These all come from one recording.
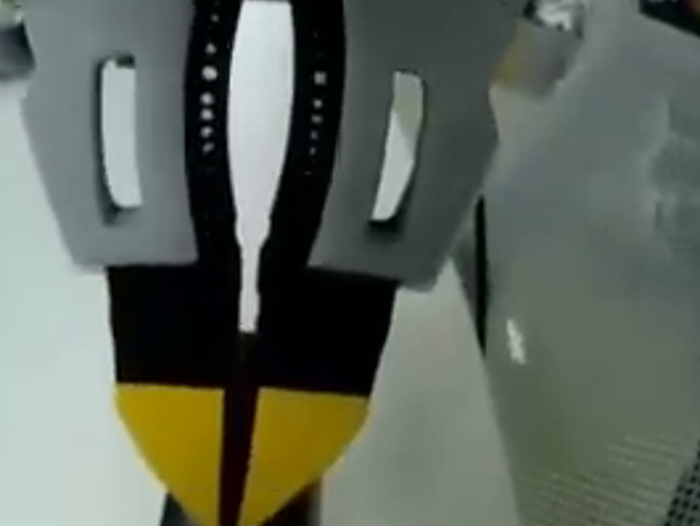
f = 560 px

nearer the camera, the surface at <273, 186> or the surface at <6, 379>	the surface at <6, 379>
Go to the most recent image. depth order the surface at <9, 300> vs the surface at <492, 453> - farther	the surface at <9, 300>
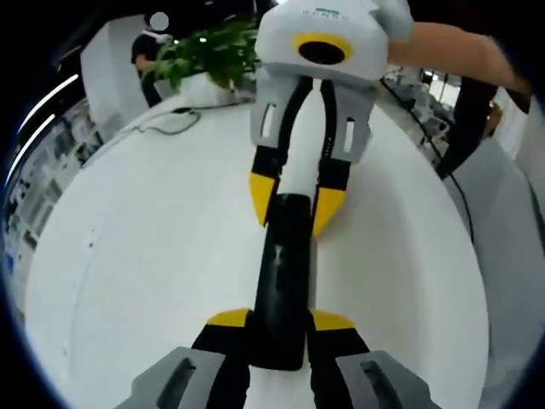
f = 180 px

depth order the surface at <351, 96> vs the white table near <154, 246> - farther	the white table near <154, 246>
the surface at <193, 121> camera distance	398mm
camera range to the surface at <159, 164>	275mm
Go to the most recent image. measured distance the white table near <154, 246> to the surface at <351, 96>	242mm
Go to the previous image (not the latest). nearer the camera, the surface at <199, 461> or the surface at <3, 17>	the surface at <199, 461>
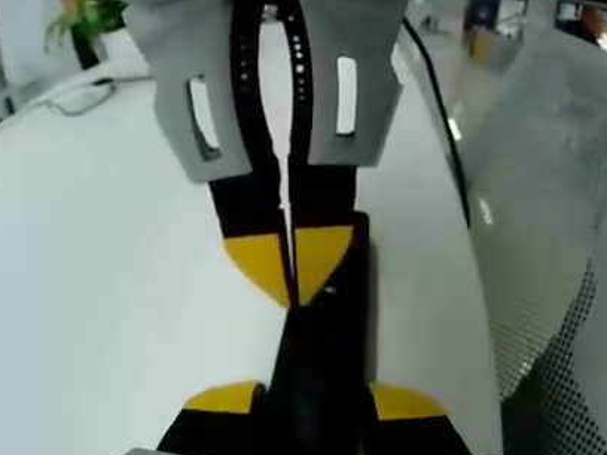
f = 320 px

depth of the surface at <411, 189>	233mm
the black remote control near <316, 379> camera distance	116mm
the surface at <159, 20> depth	70mm
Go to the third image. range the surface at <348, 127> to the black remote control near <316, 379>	264mm
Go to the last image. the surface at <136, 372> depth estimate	130mm
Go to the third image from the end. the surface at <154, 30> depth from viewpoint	76mm
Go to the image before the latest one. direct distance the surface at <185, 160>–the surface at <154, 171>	66mm
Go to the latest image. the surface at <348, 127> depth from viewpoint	316mm
